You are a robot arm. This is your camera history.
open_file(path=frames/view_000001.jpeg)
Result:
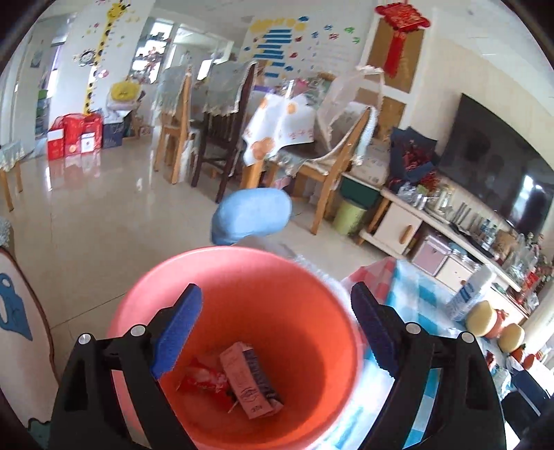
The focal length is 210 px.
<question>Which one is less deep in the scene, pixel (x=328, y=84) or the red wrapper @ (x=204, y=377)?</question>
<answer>the red wrapper @ (x=204, y=377)</answer>
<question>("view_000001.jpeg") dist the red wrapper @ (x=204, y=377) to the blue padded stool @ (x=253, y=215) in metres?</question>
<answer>roughly 0.352 m</answer>
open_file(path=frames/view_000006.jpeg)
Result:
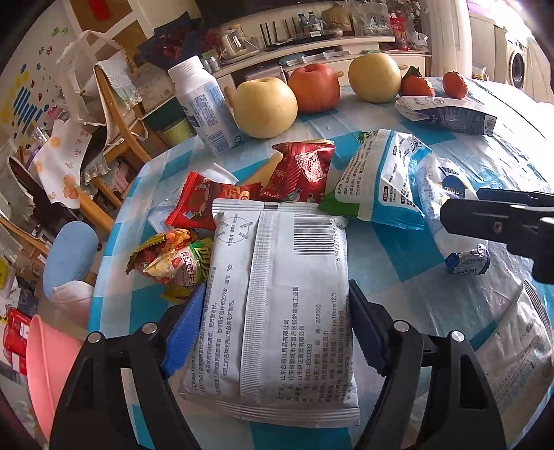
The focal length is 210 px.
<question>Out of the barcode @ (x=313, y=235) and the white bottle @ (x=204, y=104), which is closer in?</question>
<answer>the barcode</answer>
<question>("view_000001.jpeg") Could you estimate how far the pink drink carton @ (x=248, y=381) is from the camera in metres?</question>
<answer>roughly 0.254 m</answer>
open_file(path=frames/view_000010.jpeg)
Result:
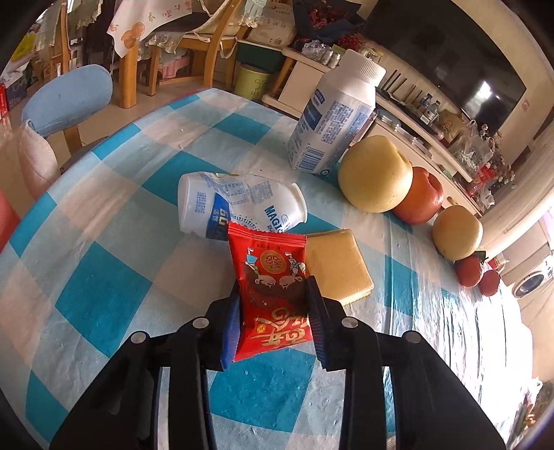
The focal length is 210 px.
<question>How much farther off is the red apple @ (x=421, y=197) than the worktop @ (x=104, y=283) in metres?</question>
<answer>roughly 0.108 m</answer>
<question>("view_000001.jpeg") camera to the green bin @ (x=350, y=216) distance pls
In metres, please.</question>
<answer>roughly 1.475 m</answer>
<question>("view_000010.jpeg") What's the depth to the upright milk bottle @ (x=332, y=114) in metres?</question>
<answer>roughly 0.159 m</answer>
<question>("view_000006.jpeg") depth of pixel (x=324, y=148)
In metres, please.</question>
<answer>roughly 0.159 m</answer>
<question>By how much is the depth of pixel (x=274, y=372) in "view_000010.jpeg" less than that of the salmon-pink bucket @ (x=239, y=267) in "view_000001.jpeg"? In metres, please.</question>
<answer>0.134 m</answer>
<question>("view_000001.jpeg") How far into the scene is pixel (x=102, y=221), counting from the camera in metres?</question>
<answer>roughly 0.890 m</answer>
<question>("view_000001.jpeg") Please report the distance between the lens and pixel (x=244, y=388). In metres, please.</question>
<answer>roughly 0.248 m</answer>
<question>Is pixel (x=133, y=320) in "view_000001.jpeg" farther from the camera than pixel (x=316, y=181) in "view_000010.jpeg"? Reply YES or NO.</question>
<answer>NO</answer>
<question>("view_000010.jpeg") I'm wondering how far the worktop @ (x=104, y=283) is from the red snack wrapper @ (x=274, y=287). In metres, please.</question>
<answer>roughly 0.104 m</answer>
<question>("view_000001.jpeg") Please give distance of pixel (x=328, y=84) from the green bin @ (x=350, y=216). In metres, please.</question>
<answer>roughly 0.928 m</answer>
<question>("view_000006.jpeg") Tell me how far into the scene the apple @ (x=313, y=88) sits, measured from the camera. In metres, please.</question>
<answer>roughly 0.222 m</answer>
